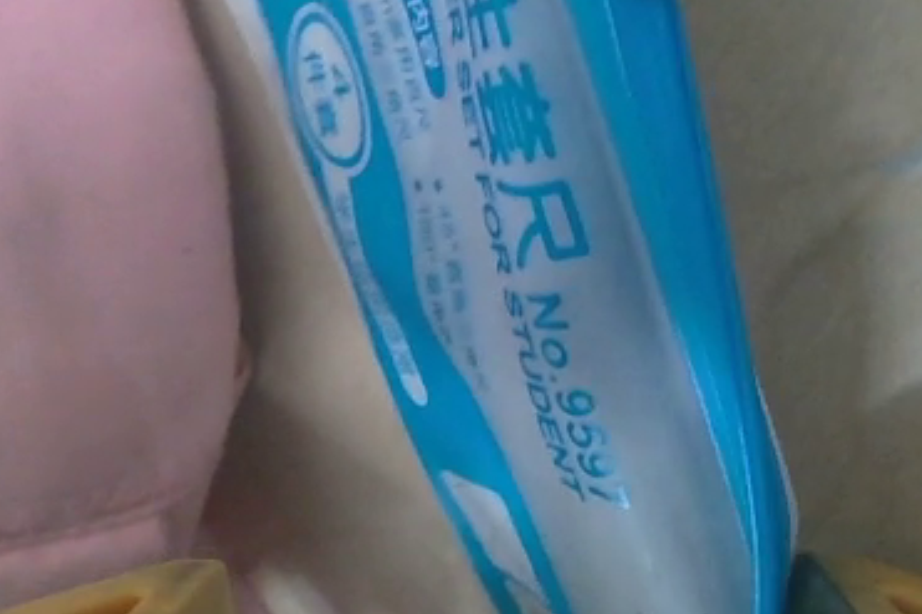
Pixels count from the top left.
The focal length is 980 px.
The distance from the fingertips to the packet located at (x=513, y=232) is 4 cm.
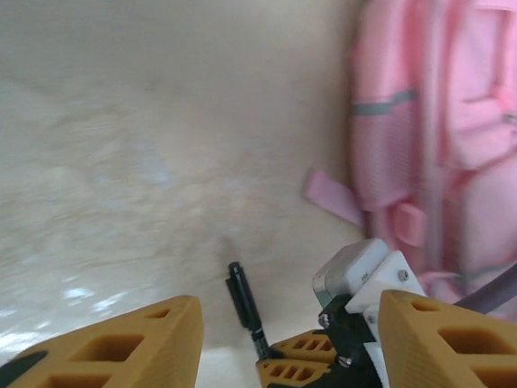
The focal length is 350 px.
The distance from the fingertips to the loose pink strap located at (x=333, y=197) is 22 cm.
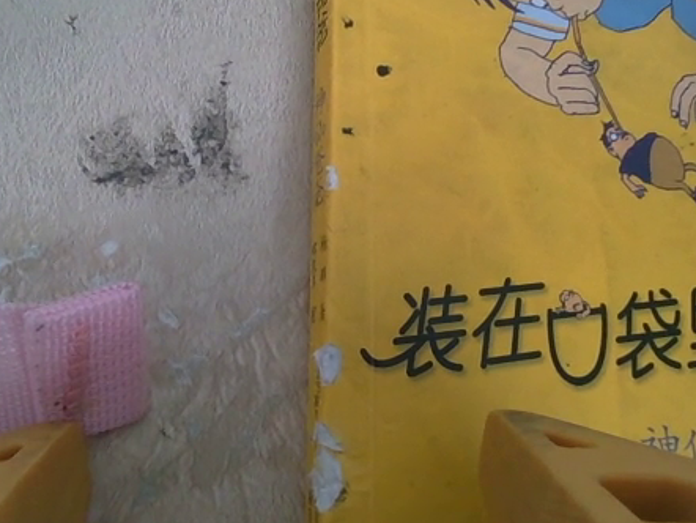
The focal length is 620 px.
The distance from the fingertips to the book located at (x=531, y=159) is 7 cm.
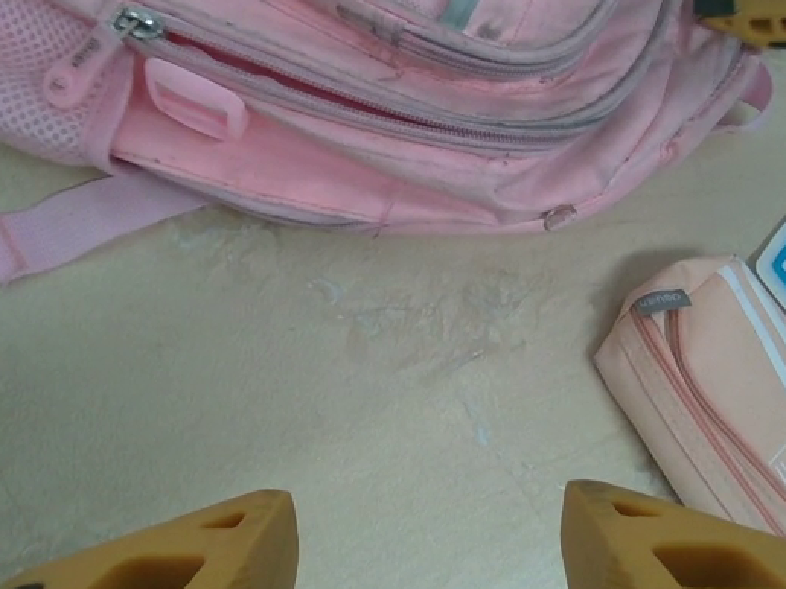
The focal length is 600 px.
The distance from the fingertips to the pink strap is 20 cm.
